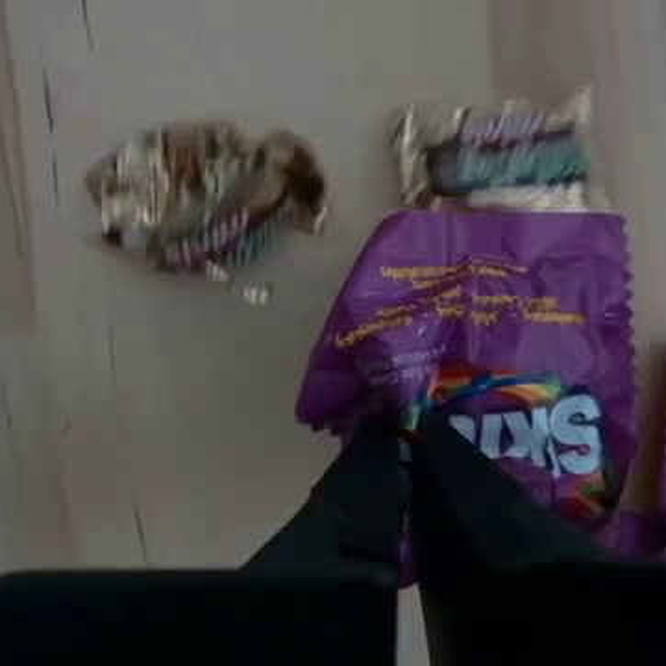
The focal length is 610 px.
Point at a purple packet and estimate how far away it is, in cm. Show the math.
Pixel: (491, 352)
Edge pixels: (346, 278), (632, 383)
Size in the image = √((632 − 346)² + (383 − 278)²) = 305 px
Real size ≈ 5.9 cm
Depth = focal length × real size / size in the image = 610 × 5.9 / 305 = 11.8 cm
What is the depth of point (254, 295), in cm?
13.4
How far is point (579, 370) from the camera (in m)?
0.114
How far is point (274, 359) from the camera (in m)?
0.135
